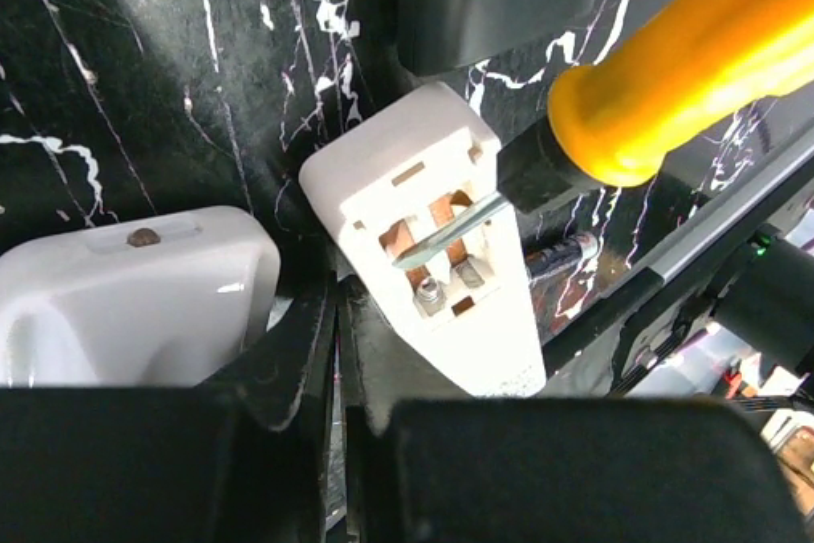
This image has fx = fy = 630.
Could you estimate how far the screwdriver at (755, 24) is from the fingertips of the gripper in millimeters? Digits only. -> 102
